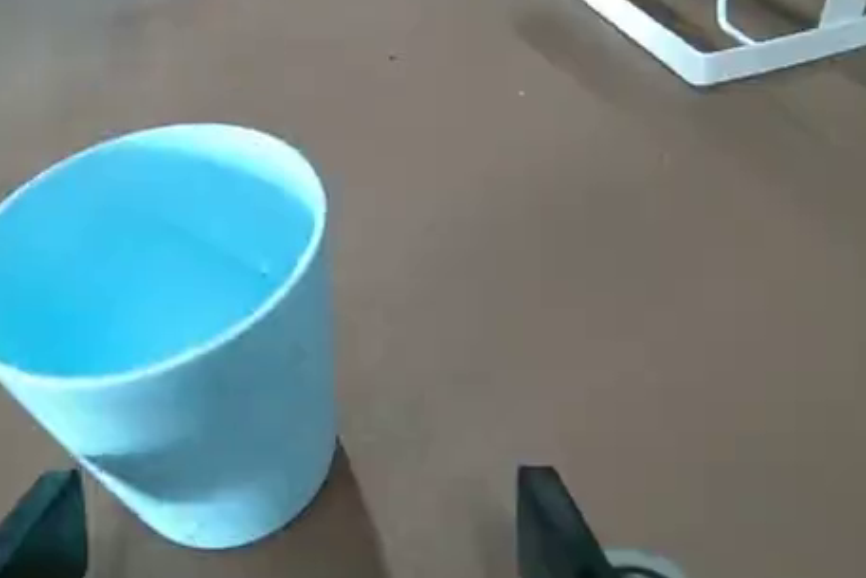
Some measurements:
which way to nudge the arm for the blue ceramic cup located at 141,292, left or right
left

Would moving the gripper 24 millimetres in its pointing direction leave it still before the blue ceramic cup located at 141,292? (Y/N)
Y

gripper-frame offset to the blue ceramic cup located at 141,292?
left: 46 millimetres, then up: 30 millimetres, then forward: 41 millimetres

